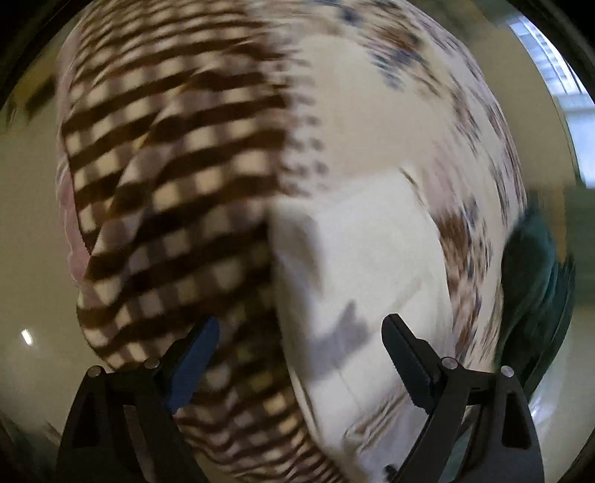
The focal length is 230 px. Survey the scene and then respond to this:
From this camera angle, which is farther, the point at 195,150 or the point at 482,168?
the point at 482,168

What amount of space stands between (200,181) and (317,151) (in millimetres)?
78

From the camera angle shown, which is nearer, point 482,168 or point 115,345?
point 115,345

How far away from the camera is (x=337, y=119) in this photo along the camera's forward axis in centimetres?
14.9

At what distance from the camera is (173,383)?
0.06 m

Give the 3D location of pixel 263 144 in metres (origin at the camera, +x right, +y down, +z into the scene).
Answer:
(-0.021, -0.064, 0.126)

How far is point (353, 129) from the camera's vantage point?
6.11 inches

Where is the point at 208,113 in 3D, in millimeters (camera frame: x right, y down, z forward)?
(-53, -81, 109)

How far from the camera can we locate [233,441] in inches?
4.83

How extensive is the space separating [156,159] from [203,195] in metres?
0.04

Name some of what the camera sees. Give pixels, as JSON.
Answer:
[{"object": "dark green cloth", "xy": [536, 282]}, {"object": "white pants", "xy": [357, 260]}]

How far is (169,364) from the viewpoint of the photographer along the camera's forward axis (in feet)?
0.22

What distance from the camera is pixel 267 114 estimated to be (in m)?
0.13

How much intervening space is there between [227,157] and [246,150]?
0.01 meters

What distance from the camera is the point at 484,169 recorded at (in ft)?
0.94

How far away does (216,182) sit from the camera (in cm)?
11.6
